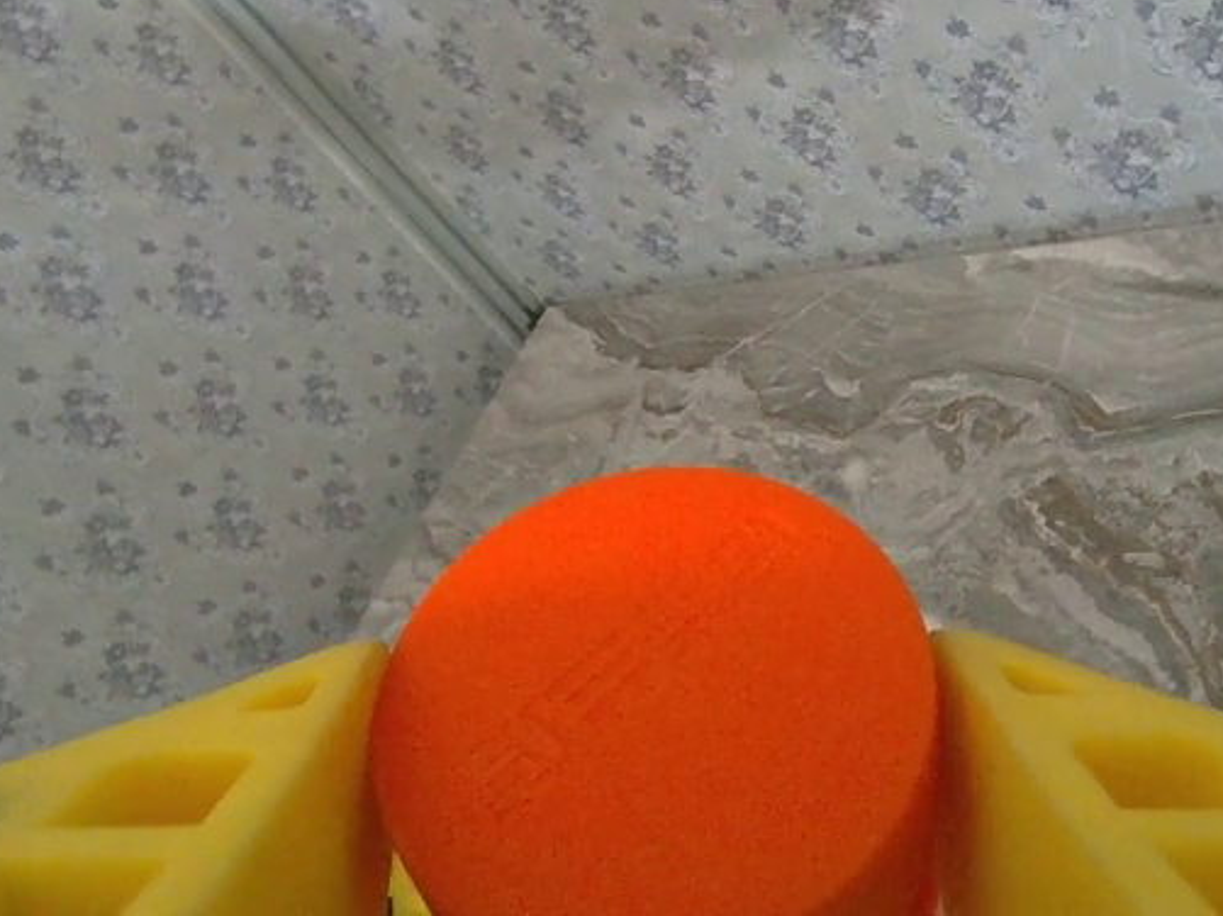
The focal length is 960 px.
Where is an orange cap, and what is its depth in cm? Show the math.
Position in the image: (659, 702)
Opposite edges: (381, 691), (934, 691)
Span in pixels = 934 − 381 = 553 px
Real span ≈ 4.7 cm
Depth = focal length × real span ÷ span in pixels = 960 × 4.7 ÷ 553 = 8.2 cm
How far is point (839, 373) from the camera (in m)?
0.60
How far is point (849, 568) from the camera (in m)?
0.09
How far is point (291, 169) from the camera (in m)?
0.76
